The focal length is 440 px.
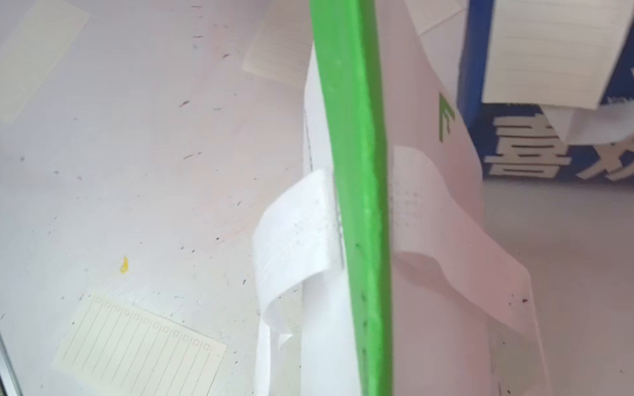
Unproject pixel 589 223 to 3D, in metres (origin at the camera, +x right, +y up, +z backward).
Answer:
(0.251, -0.021, -0.371)

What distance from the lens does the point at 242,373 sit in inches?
14.89

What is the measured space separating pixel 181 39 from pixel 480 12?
339 millimetres

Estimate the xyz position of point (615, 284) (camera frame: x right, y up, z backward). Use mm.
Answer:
(263, -71, -349)

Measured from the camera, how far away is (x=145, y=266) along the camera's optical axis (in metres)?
0.427

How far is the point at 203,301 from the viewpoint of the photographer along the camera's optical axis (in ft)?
1.334

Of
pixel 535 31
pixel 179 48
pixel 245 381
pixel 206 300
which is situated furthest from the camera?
pixel 179 48

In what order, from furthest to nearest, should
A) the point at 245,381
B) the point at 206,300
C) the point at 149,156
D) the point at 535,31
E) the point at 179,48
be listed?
the point at 179,48
the point at 149,156
the point at 206,300
the point at 245,381
the point at 535,31

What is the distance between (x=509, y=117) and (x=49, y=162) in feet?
1.430

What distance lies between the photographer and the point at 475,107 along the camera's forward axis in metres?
0.317

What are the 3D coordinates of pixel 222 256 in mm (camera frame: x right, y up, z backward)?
(-83, -52, -419)

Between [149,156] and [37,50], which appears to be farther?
[37,50]

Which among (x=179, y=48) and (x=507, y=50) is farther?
(x=179, y=48)

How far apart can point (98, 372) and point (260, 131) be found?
24.8cm

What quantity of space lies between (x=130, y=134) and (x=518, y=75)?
37.3 centimetres

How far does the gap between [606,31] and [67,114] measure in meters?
0.490

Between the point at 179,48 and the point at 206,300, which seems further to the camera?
the point at 179,48

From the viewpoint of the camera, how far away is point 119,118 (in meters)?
0.490

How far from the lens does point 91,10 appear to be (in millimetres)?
546

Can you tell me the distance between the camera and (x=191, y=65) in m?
0.499

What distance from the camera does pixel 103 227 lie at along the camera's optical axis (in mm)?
448

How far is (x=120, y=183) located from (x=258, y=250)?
380 millimetres

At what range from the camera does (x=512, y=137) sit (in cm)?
33.6
